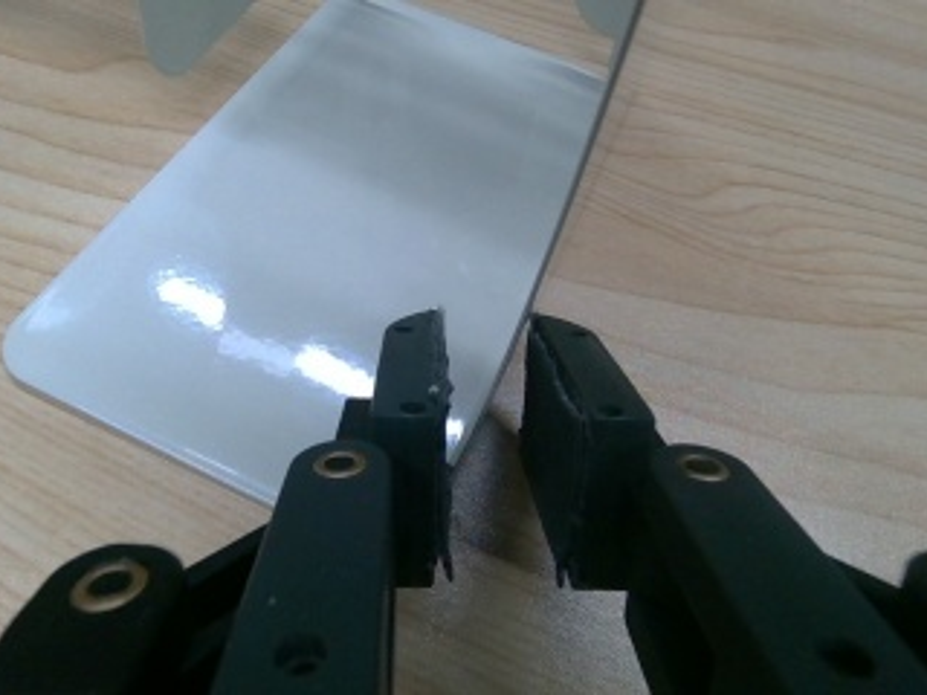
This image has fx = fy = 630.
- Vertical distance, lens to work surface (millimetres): 105
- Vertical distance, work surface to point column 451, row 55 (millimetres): 0
